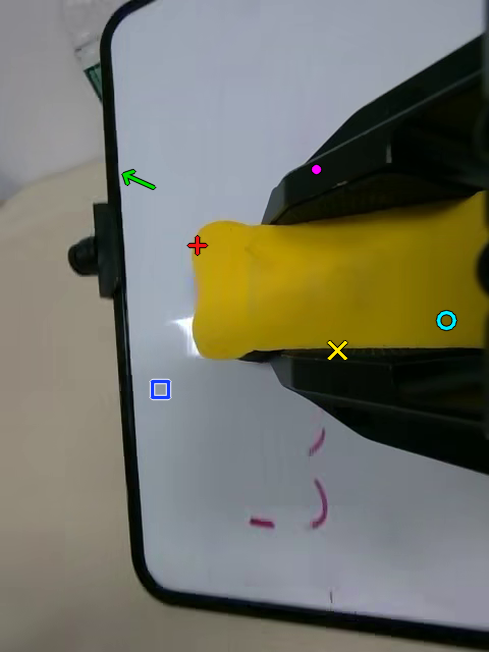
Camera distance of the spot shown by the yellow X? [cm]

7.9 cm

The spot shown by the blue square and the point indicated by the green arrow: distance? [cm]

6.5 cm

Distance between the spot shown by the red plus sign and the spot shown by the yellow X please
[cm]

4.2 cm

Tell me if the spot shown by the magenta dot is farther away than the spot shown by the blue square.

no

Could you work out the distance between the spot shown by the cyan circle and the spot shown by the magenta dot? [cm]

3.6 cm

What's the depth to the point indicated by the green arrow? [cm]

12.0 cm

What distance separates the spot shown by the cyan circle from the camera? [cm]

7.2 cm

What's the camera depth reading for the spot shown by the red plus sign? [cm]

9.7 cm

